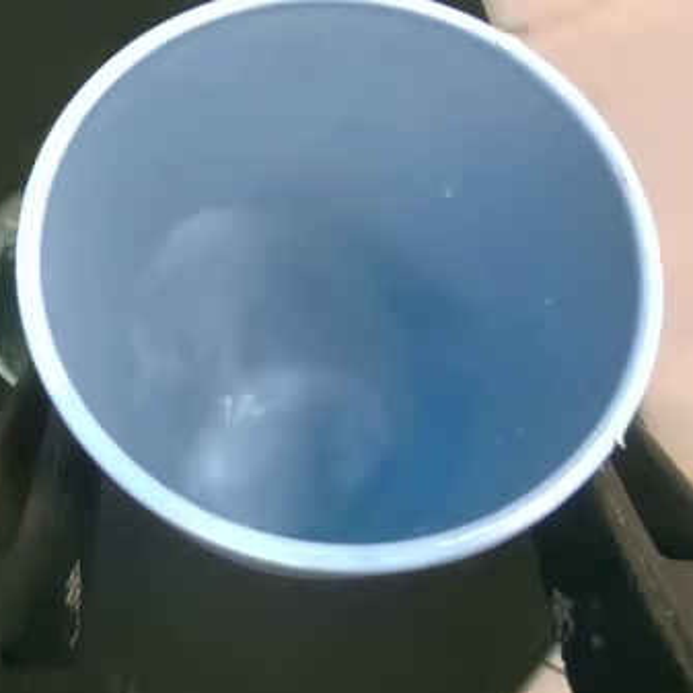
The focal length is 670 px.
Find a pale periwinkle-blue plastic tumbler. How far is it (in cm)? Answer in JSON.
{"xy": [340, 274], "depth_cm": 13.4}
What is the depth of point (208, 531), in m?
0.065
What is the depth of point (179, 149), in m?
0.106
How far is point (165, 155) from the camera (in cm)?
10.5
